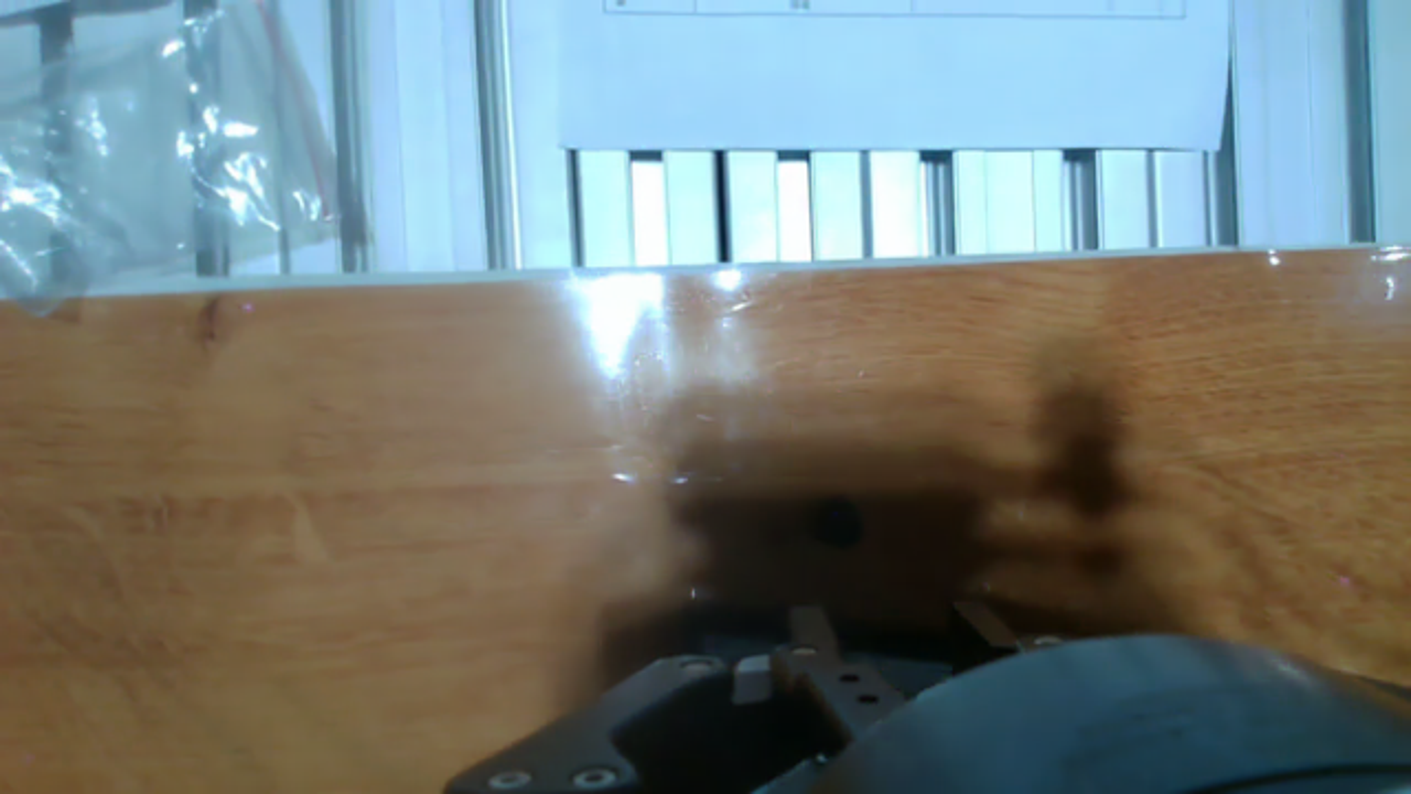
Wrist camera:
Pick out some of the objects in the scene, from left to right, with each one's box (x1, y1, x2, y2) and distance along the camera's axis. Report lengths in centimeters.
- clear plastic bag: [0, 0, 337, 311], 30.5 cm
- white paper sheet: [553, 0, 1230, 150], 31.3 cm

